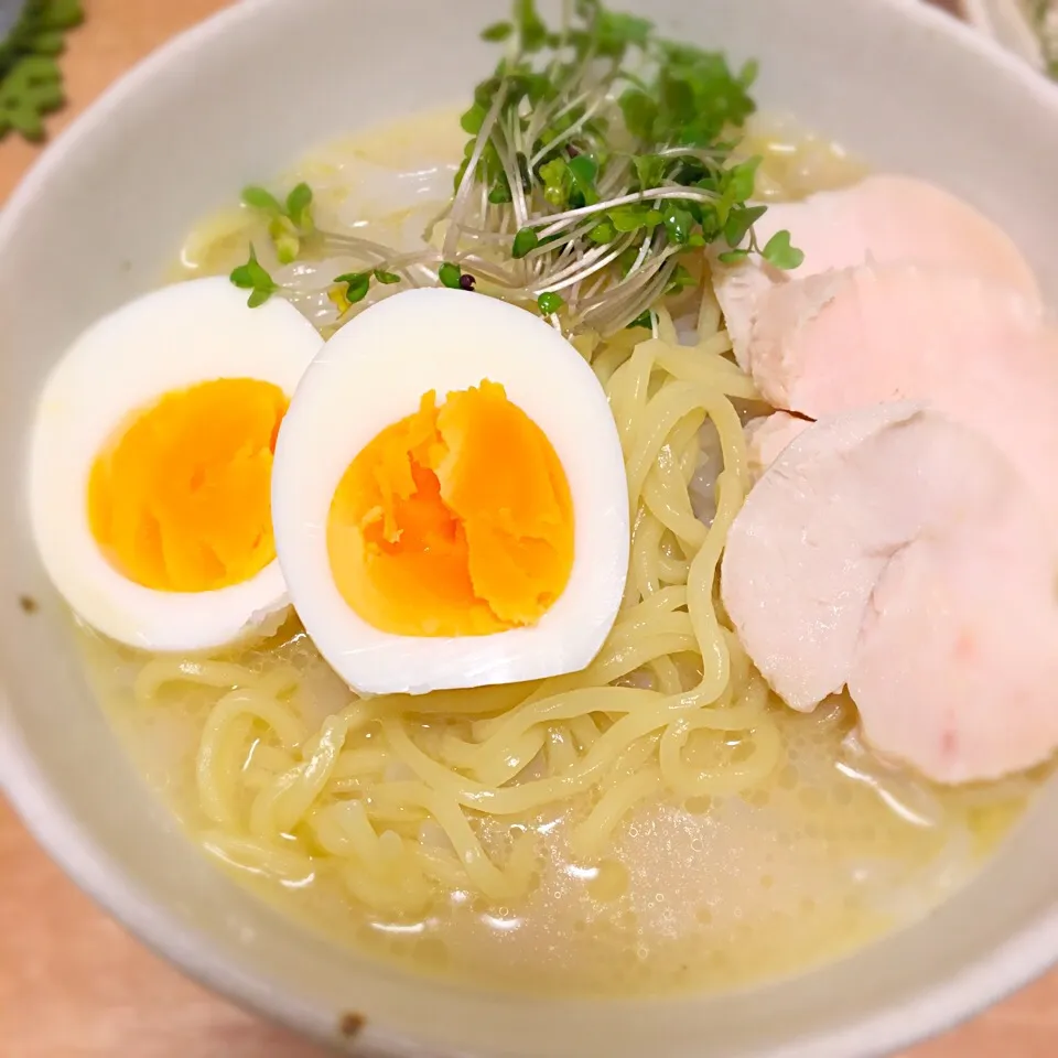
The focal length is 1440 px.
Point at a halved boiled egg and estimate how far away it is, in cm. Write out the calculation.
Pixel: (451, 497)
Edge pixels: (431, 289), (471, 686)
Apparent span = √((471 − 431)² + (686 − 289)²) = 399 px
Actual span ≈ 5.1 cm
Distance from the camera = focal length × actual span ÷ apparent span = 1440 × 5.1 ÷ 399 = 18.4 cm
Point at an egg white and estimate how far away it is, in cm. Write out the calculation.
Pixel: (395, 391)
Edge pixels: (418, 292), (481, 682)
Apparent span = √((481 − 418)² + (682 − 292)²) = 395 px
Actual span ≈ 5.1 cm
Distance from the camera = focal length × actual span ÷ apparent span = 1440 × 5.1 ÷ 395 = 18.6 cm
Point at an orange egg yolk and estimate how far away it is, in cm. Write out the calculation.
Pixel: (453, 519)
Edge pixels: (360, 616), (541, 431)
Apparent span = √((541 − 360)² + (616 − 431)²) = 259 px
Actual span ≈ 3.3 cm
Distance from the camera = focal length × actual span ÷ apparent span = 1440 × 3.3 ÷ 259 = 18.3 cm
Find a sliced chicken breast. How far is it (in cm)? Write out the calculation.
Pixel: (870, 240)
Edge pixels: (713, 269), (997, 225)
Apparent span = √((997 − 713)² + (269 − 225)²) = 287 px
Actual span ≈ 4.2 cm
Distance from the camera = focal length × actual span ÷ apparent span = 1440 × 4.2 ÷ 287 = 21.1 cm
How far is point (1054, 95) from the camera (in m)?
0.20
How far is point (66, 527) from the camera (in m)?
0.19
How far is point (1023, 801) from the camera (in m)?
0.19
